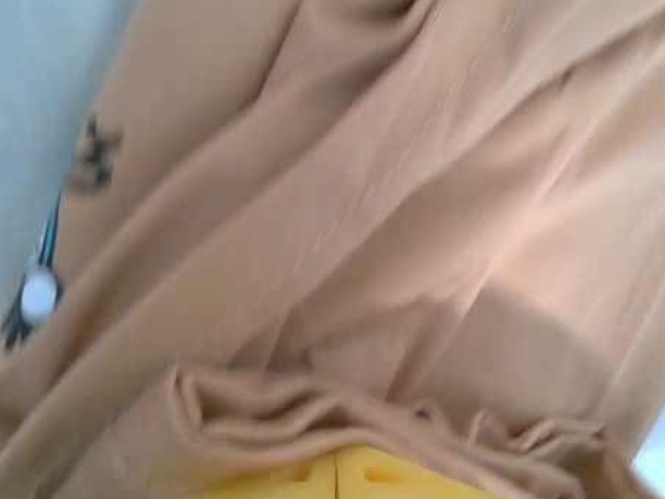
- Is it the case that the surface at 264,313 is closer to the camera than the surface at 643,285? Format: JSON
- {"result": true}
- How far is the surface at 256,173 from where the picture was taken (inches)? Format: JSON
- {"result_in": 3.1}
- What's the camera depth reading for the surface at 376,361 (inches)? Format: JSON
- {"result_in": 4.5}
- What depth does the camera see the surface at 185,443 at (inches)? Format: JSON
- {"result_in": 2.8}
- So which is further, the surface at 241,292 or the surface at 499,147? Format: JSON
- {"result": "surface at 499,147"}
- For the log: distance between the surface at 264,313 and the surface at 499,147 (inches)? Format: JSON
- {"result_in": 2.3}
